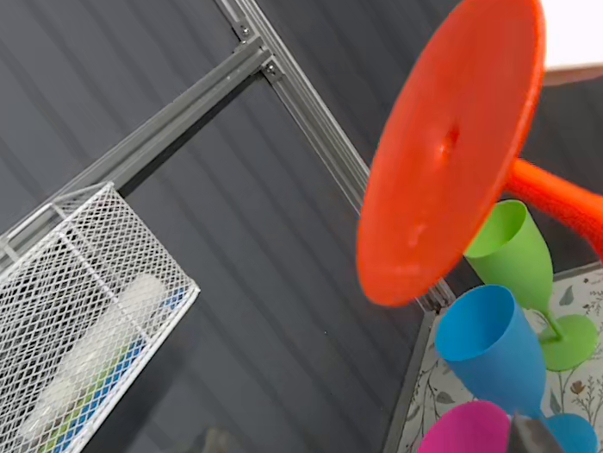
Is the surface at (590,67) further away from the camera than the surface at (147,374)?

No

Please report the distance between the lens and the surface at (539,38). Measure in inches. Number only.

4

does the surface at (313,110) sit further than 24 inches away from the lens

Yes

What's the straight distance from the surface at (436,445) over to the surface at (313,110)? Measure in inches. Number only.

19

Camera-to-surface at (106,144) range? Measure in inches. Number only.

24

What's the distance to the surface at (436,445) from the camera position? Measure in inches. Number only.

19

Guess how far the surface at (332,133) is from the lens. Measure in inches. Number only.

33

